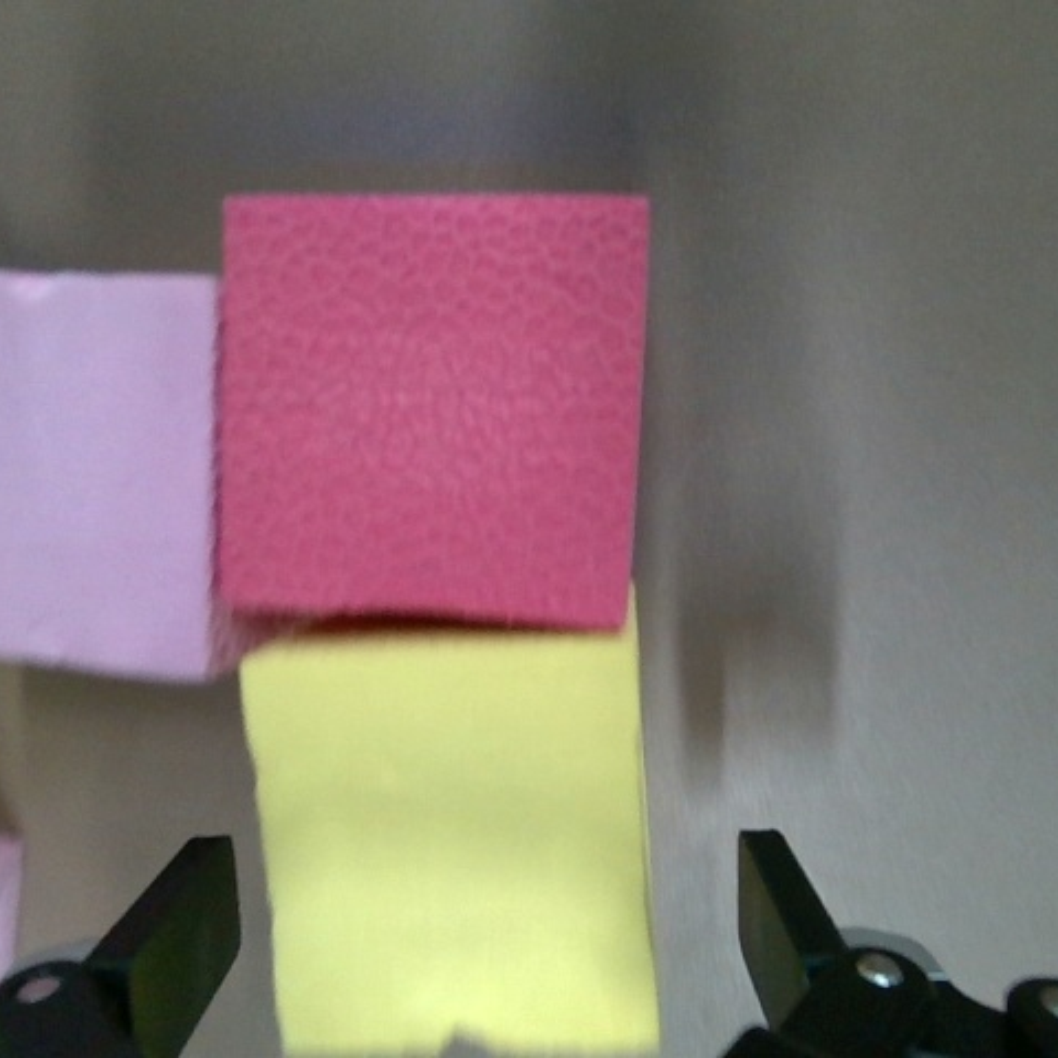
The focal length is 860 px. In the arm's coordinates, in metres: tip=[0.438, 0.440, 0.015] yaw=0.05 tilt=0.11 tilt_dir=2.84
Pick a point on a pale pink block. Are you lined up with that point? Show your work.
Pale pink block: at (23, 417)
Where the gripper would land: (489, 843)
Gap right in the image ≈ -0.053 m
Gap up in the image ≈ 0.080 m
Image right, in the arm's axes = (cos(yaw), sin(yaw)) = (cos(0.05), sin(0.05)) = (0.999, 0.050)
Image up, in the arm's axes = (-sin(yaw), cos(yaw)) = (-0.050, 0.999)
Move = gap right × image right + gap up × image up = -0.053 × (0.999, 0.050) + 0.080 × (-0.050, 0.999) = (-0.057, 0.077) m
Target = tip + move = (0.438, 0.440) + (-0.057, 0.077) = (0.381, 0.517) m
Distance to move = √((-0.057)² + 0.077²) = 0.096 m
Lined up (within 0.02 m)? 0.096 ≥ 0.02, so no
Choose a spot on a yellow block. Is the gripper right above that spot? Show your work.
Yellow block: at (448, 776)
Where the gripper would land: (489, 843)
Gap right in the image ≈ 0.001 m
Gap up in the image ≈ 0.028 m
Image right, in the arm's axes = (cos(yaw), sin(yaw)) = (cos(0.05), sin(0.05)) = (0.999, 0.050)
Image up, in the arm's axes = (-sin(yaw), cos(yaw)) = (-0.050, 0.999)
Move = gap right × image right + gap up × image up = 0.001 × (0.999, 0.050) + 0.028 × (-0.050, 0.999) = (0.000, 0.028) m
Target = tip + move = (0.438, 0.440) + (0.000, 0.028) = (0.438, 0.468) m
Distance to move = √(0.000² + 0.028²) = 0.028 m
Lined up (within 0.02 m)? 0.028 ≥ 0.02, so no
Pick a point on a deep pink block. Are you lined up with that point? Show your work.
Deep pink block: at (430, 395)
Where the gripper would land: (489, 843)
Gap right in the image ≈ 0.001 m
Gap up in the image ≈ 0.081 m
Image right, in the arm's axes = (cos(yaw), sin(yaw)) = (cos(0.05), sin(0.05)) = (0.999, 0.050)
Image up, in the arm's axes = (-sin(yaw), cos(yaw)) = (-0.050, 0.999)
Move = gap right × image right + gap up × image up = 0.001 × (0.999, 0.050) + 0.081 × (-0.050, 0.999) = (-0.003, 0.081) m
Target = tip + move = (0.438, 0.440) + (-0.003, 0.081) = (0.435, 0.521) m
Distance to move = √((-0.003)² + 0.081²) = 0.081 m
Lined up (within 0.02 m)? 0.081 ≥ 0.02, so no
